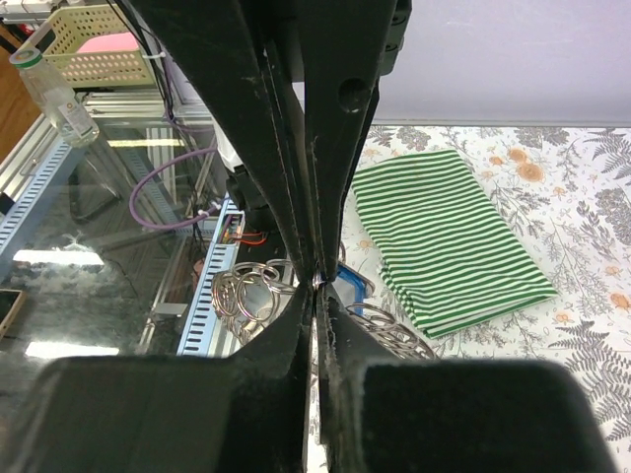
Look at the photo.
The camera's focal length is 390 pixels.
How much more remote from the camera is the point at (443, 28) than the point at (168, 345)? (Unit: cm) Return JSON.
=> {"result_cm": 13.1}
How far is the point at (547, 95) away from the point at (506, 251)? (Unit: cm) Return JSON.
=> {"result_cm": 36.6}
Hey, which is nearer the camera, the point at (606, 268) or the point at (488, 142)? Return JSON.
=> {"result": "point at (606, 268)"}
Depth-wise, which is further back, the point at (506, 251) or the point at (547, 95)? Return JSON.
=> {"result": "point at (547, 95)"}
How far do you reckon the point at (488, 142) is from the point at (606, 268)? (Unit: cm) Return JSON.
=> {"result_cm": 27.3}
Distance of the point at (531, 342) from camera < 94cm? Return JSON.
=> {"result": true}
